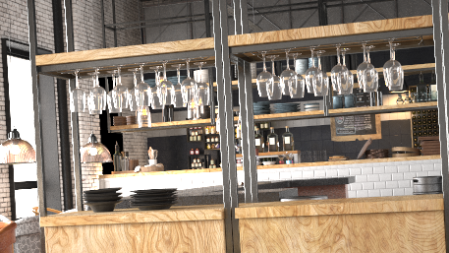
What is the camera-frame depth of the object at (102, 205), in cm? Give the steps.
Edge pixels: (86, 203), (121, 200)
Physical size across the view: about 22.6 cm
Apparent size = sqrt((121 - 86)^2 + (203 - 200)^2) = 35 px
Focal length: about 870 px
Depth = focal length * physical size / apparent size = 870 * 22.6 / 35 = 561.8 cm
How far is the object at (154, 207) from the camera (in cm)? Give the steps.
Edge pixels: (131, 208), (172, 205)
Physical size across the view: about 25.8 cm
Apparent size = sqrt((172 - 131)^2 + (208 - 205)^2) = 41 px
Depth = focal length * physical size / apparent size = 870 * 25.8 / 41 = 547.5 cm
